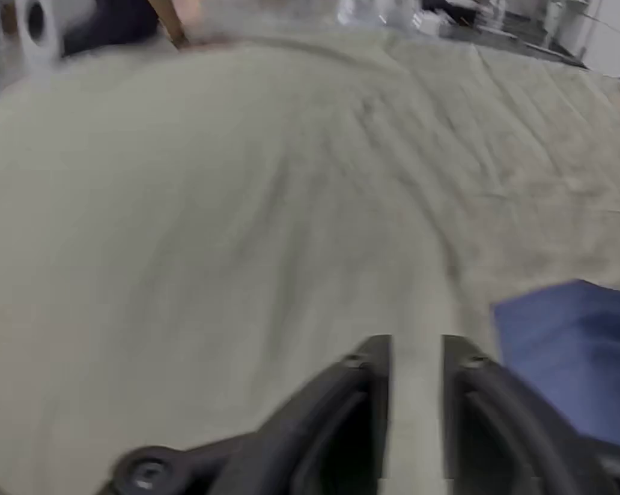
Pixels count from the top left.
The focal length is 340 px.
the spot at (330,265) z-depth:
27.3 cm
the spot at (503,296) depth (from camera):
24.2 cm
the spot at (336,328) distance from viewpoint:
23.6 cm
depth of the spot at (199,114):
45.0 cm
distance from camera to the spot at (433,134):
40.9 cm
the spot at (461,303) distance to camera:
24.3 cm
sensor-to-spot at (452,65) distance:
62.4 cm
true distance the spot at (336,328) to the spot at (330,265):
5.6 cm
